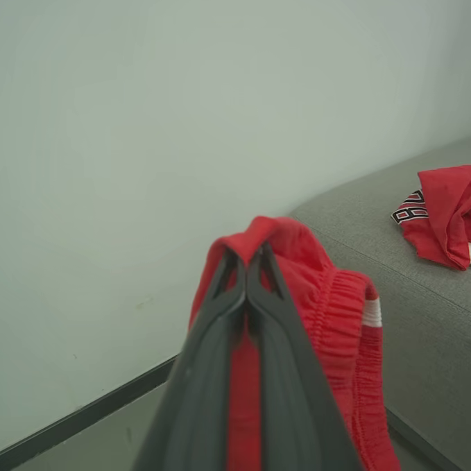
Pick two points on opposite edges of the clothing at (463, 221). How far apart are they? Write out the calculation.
Physical span ≈ 13.6 cm
Endpoints: (456, 166), (470, 264)
Apparent span = sqrt((470 - 456)^2 + (264 - 166)^2) = 99 px
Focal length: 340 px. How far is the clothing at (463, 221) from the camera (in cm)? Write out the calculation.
Distance from the camera = focal length * physical span / apparent span = 340 * 13.6 / 99 = 46.7 cm
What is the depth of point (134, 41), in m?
0.417
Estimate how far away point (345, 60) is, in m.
0.641
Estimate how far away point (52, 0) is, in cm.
35.2
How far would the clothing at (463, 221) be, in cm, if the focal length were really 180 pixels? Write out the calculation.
Distance from the camera = focal length * physical span / apparent span = 180 * 13.6 / 99 = 24.7 cm
